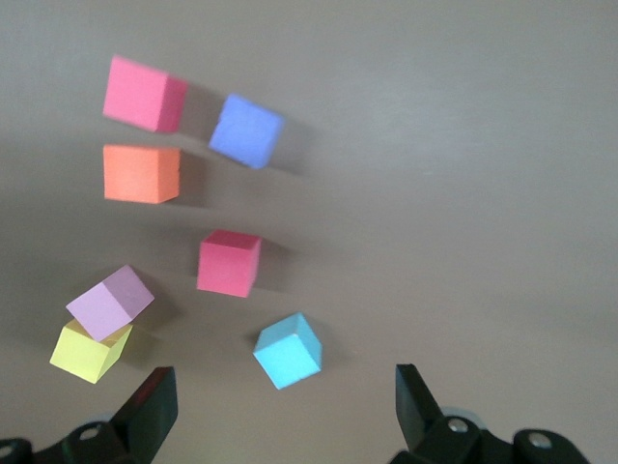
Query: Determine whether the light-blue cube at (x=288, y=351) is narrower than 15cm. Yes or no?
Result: Yes.
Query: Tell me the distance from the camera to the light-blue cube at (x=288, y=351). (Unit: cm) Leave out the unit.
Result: 45.4
